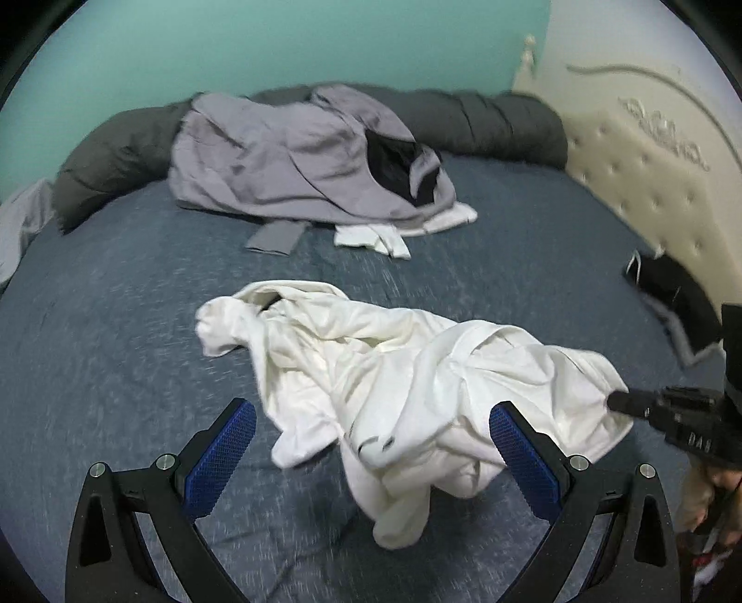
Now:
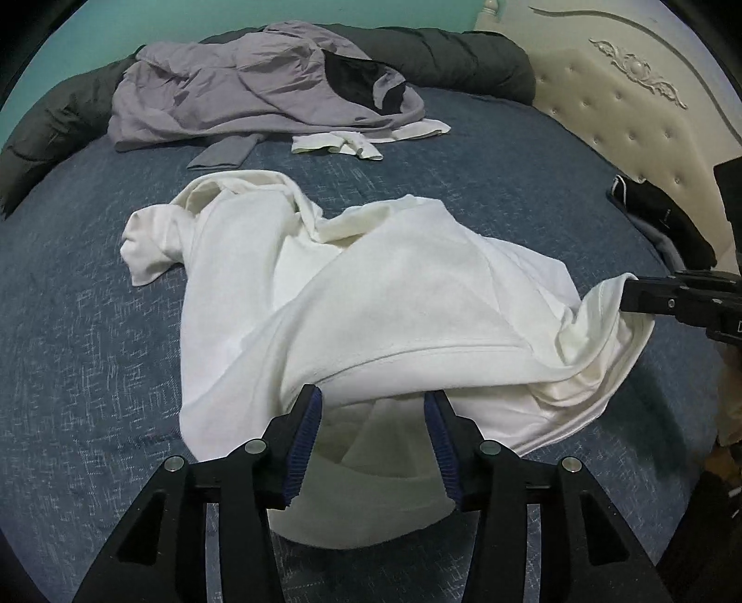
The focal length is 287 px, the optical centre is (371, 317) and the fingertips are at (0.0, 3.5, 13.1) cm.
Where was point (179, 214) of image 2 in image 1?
[246, 313]
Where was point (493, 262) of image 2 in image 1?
[469, 378]
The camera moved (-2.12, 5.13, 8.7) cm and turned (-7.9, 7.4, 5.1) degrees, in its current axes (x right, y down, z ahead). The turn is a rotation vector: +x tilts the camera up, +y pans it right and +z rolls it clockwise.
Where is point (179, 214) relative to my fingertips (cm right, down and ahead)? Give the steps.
In image 1: (246, 313)
Lens distortion: too large to triangulate
Depth: about 17.7 cm
Right of the camera: about -15.0 cm
Down from the camera: about -8.0 cm
From the fingertips = (right, down, depth) - fingertips = (-15.0, -8.0, 17.7) - (0.0, 3.5, 13.1) = (-15.0, -11.5, 4.6) cm
Between the fingers? no
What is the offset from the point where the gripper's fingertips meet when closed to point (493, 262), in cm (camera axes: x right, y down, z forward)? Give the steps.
In image 1: (469, 378)
Lens distortion: too large to triangulate
Depth: about 14.7 cm
Right of the camera: about 6.8 cm
Down from the camera: about -3.0 cm
From the fingertips = (right, down, depth) - fingertips = (6.8, -3.0, 14.7) - (0.0, 3.5, 13.1) = (6.8, -6.5, 1.6) cm
Between the fingers? no
